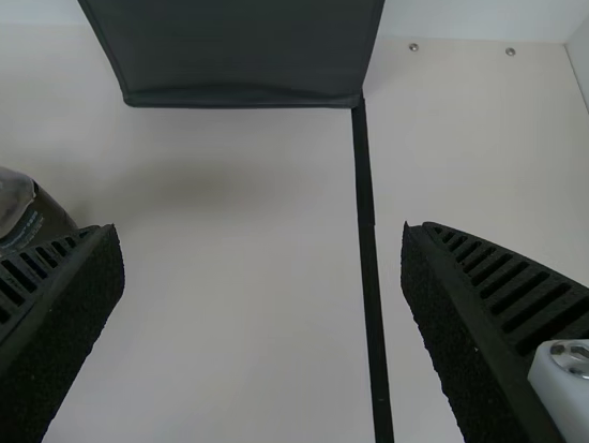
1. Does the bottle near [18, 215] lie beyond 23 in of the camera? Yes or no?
no
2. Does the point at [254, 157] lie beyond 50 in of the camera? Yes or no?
no
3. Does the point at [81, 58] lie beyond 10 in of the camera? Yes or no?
yes
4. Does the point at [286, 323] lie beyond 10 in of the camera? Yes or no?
yes
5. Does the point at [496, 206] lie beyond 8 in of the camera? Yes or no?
yes
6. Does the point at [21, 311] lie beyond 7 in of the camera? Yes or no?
no
